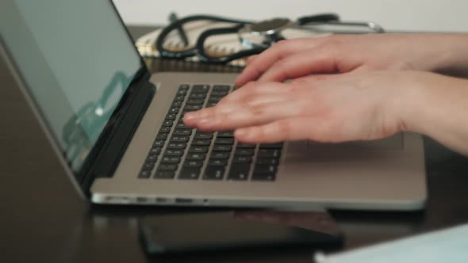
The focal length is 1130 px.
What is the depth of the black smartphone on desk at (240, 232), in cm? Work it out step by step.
Opposite edges: (141, 236), (335, 227)
Physical size ≈ 13.5 cm
Apparent size = √((335 − 141)² + (236 − 227)²) = 194 px
Depth = focal length × physical size / apparent size = 1130 × 13.5 / 194 = 78.6 cm
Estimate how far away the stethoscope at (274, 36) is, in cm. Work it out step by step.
Opposite edges: (159, 33), (385, 32)
Physical size ≈ 23.4 cm
Apparent size = √((385 − 159)² + (33 − 32)²) = 226 px
Depth = focal length × physical size / apparent size = 1130 × 23.4 / 226 = 117.0 cm
